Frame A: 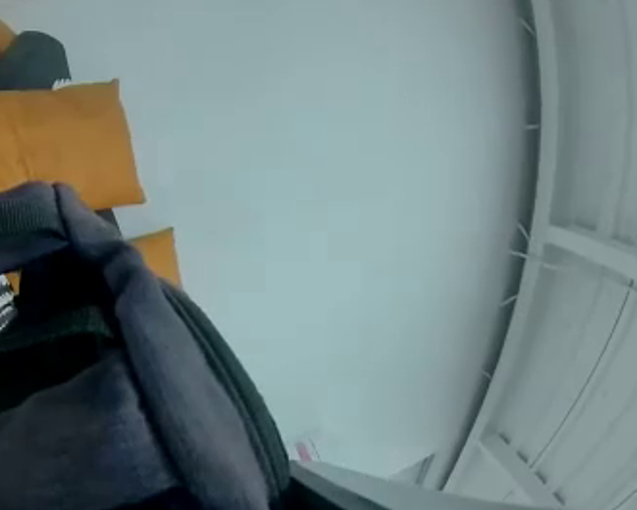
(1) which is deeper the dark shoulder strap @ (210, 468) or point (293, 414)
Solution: Point (293, 414).
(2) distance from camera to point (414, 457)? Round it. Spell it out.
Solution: Two hundred sixteen centimetres.
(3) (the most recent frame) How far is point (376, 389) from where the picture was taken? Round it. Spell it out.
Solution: One hundred sixty-one centimetres.
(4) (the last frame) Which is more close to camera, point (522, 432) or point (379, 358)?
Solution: Point (379, 358).
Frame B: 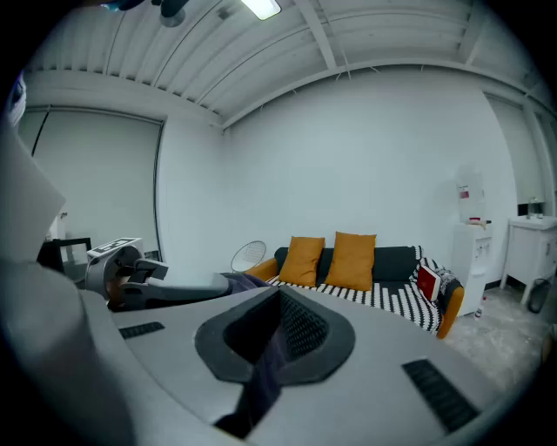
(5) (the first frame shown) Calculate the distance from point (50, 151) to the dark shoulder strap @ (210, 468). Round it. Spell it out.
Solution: Eighty-one centimetres.
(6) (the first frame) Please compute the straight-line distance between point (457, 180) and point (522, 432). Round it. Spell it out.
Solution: Two hundred six centimetres.
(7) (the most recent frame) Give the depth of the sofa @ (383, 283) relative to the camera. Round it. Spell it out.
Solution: Ninety-five centimetres.
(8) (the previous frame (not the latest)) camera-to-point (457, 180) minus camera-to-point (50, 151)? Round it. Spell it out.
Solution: Eighty-eight centimetres.
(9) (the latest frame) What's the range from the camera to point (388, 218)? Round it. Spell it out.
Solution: One hundred four centimetres.
